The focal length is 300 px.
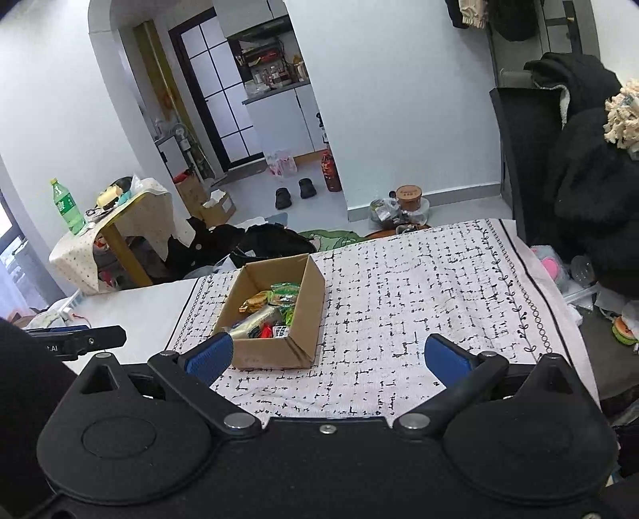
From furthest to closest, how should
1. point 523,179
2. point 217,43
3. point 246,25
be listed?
1. point 217,43
2. point 246,25
3. point 523,179

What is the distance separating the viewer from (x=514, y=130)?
436 mm

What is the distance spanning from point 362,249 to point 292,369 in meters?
0.322

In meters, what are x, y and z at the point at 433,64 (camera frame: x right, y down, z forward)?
(0.502, -0.951, 1.135)

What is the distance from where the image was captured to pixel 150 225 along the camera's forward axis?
129.5 centimetres

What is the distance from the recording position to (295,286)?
1.860 feet

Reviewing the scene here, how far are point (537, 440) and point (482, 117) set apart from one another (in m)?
1.646

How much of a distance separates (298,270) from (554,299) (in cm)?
49.2

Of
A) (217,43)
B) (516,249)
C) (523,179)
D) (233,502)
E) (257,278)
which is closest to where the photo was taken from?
(233,502)

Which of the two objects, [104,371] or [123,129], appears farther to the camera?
[123,129]

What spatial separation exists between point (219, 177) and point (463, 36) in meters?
2.961

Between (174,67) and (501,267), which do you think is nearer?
(501,267)

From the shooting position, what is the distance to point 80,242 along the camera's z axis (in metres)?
0.742

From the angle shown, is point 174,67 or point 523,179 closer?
point 523,179

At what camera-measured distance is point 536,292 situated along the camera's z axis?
0.425 m

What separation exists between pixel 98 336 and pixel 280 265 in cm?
43.3

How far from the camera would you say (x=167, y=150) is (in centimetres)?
255.2

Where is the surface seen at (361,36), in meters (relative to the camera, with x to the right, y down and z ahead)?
(0.154, -1.048, 1.081)

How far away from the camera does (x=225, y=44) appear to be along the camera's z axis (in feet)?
7.851

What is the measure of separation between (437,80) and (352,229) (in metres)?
0.933

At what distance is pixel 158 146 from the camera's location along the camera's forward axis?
242.9 centimetres

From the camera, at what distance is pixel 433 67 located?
1145 millimetres

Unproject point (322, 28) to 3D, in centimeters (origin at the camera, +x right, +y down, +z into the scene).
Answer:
(-2.8, -108.8, 106.7)
